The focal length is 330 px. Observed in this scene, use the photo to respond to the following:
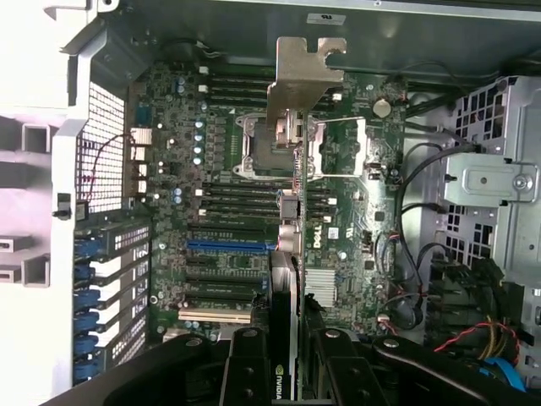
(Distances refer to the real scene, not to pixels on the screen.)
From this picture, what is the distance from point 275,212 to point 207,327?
15.8 cm

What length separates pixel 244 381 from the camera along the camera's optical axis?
0.08 metres

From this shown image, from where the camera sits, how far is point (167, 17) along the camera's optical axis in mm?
273

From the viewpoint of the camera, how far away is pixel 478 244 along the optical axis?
33.5cm

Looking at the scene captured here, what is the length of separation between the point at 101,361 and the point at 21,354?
8.63 inches

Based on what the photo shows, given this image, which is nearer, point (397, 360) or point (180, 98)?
point (397, 360)

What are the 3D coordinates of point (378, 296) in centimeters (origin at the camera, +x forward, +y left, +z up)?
(39.2, -12.8, -10.6)

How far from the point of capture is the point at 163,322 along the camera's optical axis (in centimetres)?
39.3

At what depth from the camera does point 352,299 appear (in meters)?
0.39

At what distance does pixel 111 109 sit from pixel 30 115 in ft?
0.52

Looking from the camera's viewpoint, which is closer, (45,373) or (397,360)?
(397,360)

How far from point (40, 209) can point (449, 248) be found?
49.0cm

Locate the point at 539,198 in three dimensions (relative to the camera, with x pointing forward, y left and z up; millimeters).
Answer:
(307, -252, 8)

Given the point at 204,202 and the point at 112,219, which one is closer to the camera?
the point at 112,219

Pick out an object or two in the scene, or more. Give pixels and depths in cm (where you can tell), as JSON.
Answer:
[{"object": "gpu", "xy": [289, 228]}, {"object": "CPU socket", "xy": [253, 151], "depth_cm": 38.0}, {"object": "green motherboard", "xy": [227, 168], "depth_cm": 38.2}]

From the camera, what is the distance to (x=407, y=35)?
281 mm

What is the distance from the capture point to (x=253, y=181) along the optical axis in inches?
15.04

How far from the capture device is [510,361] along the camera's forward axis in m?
0.31
